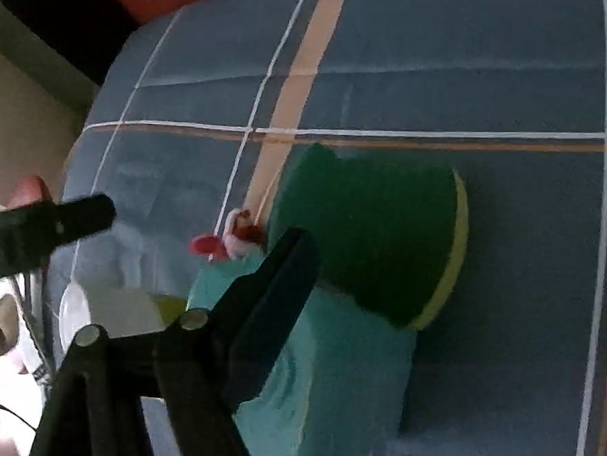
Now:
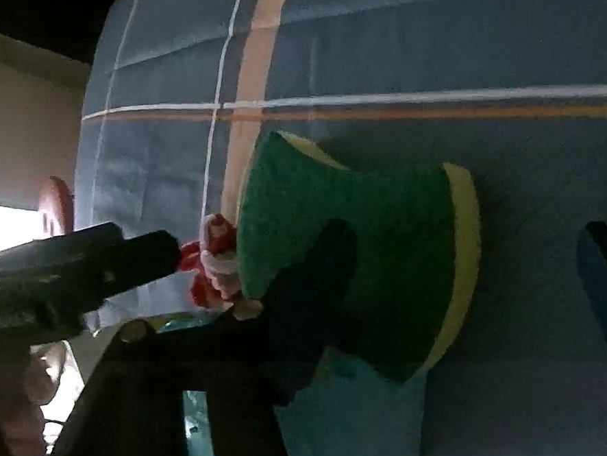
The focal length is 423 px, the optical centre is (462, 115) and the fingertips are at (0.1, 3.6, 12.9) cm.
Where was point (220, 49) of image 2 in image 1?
[257, 86]
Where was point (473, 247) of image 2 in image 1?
[464, 236]
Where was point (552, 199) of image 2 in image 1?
[519, 207]
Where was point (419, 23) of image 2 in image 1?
[433, 84]
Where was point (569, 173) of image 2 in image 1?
[532, 189]
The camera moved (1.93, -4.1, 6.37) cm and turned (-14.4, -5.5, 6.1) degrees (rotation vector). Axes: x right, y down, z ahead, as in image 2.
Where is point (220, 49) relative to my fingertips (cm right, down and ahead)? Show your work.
Same point in image 1: (257, 86)
Lens distortion: too large to triangulate
Depth by eye ~ 23.5 cm
Right of the camera ~ -15.4 cm
Down from the camera ~ -4.2 cm
From the fingertips = (right, down, depth) - fingertips = (-15.4, -4.2, 23.5) - (0.1, 3.6, 12.9) = (-15.5, -7.8, 10.6) cm
Between the fingers? no
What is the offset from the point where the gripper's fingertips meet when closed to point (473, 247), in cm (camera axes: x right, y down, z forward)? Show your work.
Same point in image 1: (464, 236)
Lens distortion: small
With the camera's turn undone = (464, 236) rotated by (14.4, 5.5, -6.1) degrees = (511, 124)
Shift in y = 124 - 247 = -123 px
Pixels from centre = 124 - 115 = 9 px
Depth = (focal length * move down - pixels from centre * move ahead) / shift = (423 * (-4.1) - 9 * 6.37) / (-123) = (-1734.3 - 57.33) / (-123) = -1791.63 / (-123) = 14.6 cm
Right of the camera = (x - centre x) * depth / focal length = (473 - 462) * 14.6 / 423 = 0.4 cm
Down from the camera = (y - centre y) * depth / focal length = (247 - 115) * 14.6 / 423 = 4.6 cm
From the fingertips = (right, down, depth) - fingertips = (0.4, 4.6, 14.6) - (0.1, 3.6, 12.9) = (0.3, 1.0, 1.7) cm
Between the fingers? maybe
